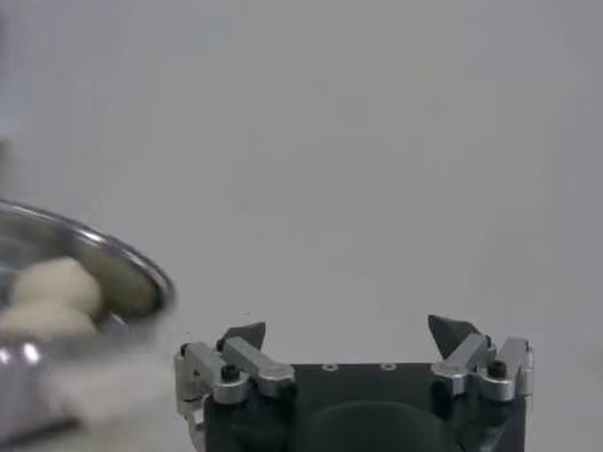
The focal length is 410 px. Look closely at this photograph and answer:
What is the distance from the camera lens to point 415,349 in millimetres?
512

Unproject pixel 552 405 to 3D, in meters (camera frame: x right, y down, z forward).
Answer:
(0.292, 0.210, 0.444)

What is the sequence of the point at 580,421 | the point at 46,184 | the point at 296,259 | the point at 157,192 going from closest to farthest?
1. the point at 580,421
2. the point at 296,259
3. the point at 157,192
4. the point at 46,184

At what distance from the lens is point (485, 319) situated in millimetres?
481

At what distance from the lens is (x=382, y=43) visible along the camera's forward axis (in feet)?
1.965

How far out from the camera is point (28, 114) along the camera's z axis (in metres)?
0.886

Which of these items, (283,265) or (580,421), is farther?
(283,265)

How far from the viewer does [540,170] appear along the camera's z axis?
0.471 metres

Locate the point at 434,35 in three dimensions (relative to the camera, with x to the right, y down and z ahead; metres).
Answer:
(0.187, -0.269, 0.561)

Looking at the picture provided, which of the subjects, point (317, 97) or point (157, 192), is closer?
point (317, 97)

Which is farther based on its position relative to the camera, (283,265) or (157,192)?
(157,192)

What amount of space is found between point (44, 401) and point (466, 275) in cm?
43.8

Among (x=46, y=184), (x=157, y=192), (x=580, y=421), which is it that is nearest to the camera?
(x=580, y=421)

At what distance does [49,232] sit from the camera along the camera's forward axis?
0.481 metres

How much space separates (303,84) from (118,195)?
1.310 ft

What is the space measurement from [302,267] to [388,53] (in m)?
0.341

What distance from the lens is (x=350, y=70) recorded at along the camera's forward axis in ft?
2.049

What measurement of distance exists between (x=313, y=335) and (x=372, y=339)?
86 mm

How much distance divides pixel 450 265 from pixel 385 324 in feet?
0.380

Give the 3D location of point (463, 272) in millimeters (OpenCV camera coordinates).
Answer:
(205, 58, 496)

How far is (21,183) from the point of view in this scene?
0.863 metres

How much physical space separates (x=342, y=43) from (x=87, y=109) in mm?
527

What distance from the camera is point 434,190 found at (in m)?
0.526
